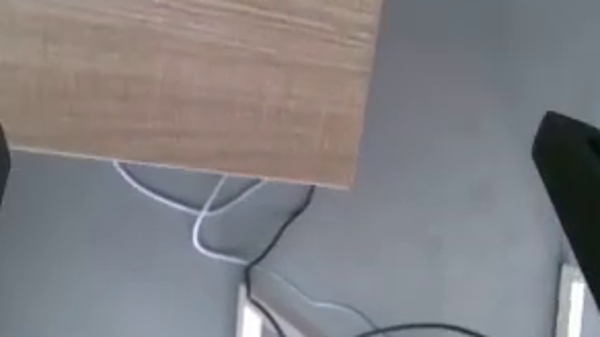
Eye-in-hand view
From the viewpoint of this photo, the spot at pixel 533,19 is 131 cm away.
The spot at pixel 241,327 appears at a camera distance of 112 cm.
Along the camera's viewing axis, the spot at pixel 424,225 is 125 cm out.
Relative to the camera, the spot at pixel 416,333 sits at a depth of 126 cm.
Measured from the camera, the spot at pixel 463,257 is 129 cm away.
